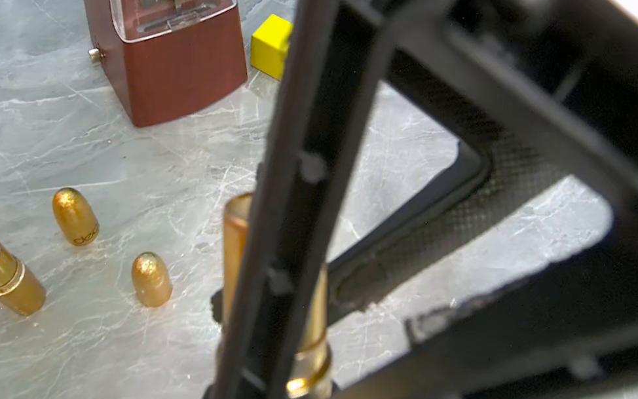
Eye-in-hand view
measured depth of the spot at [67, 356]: 0.226 m
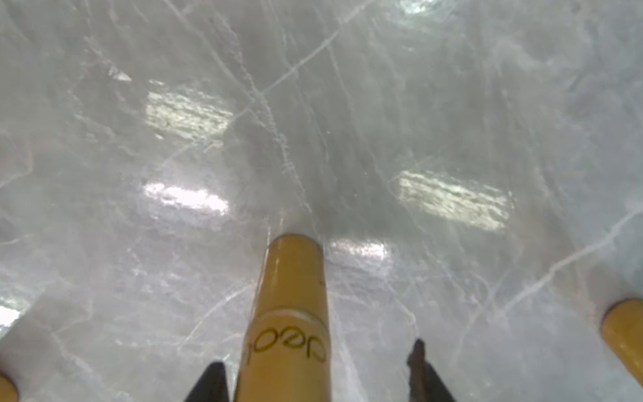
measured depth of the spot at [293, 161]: 0.122 m
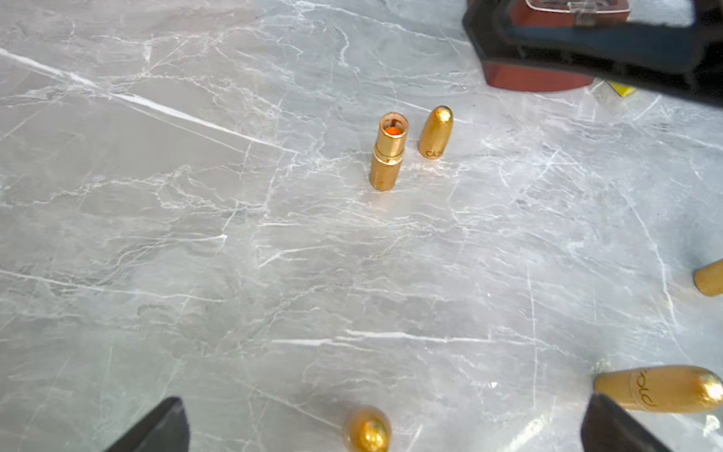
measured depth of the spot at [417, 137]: 0.287 m
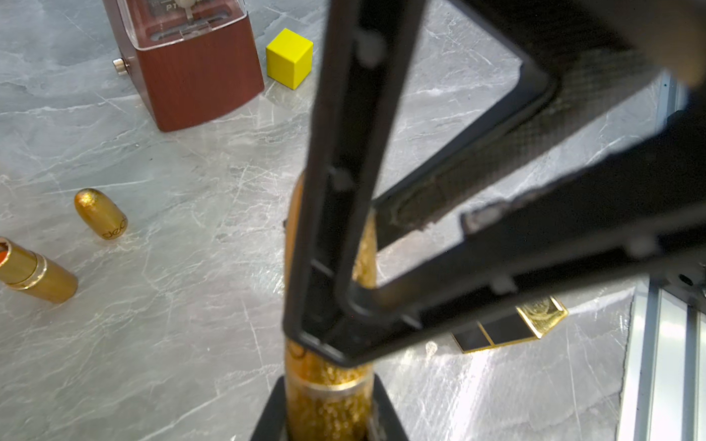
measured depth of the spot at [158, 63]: 0.208 m
